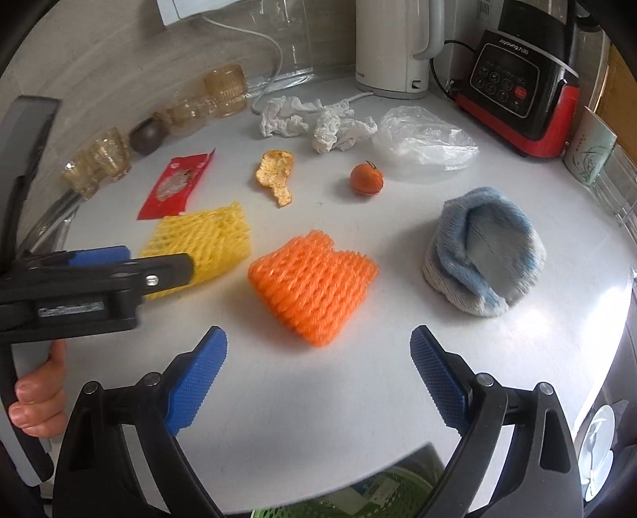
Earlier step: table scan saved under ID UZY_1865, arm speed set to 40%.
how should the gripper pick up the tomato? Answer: Close slowly with light force so the skin doesn't split.
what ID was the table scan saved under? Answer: UZY_1865
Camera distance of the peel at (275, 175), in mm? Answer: 250 mm
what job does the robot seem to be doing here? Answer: Probably clearing clutter off the table
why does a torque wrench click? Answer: The click tells you the set torque has been reached, so you stop tightening.
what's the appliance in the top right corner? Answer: It's a red and black countertop machine with a control panel, probably a blender.
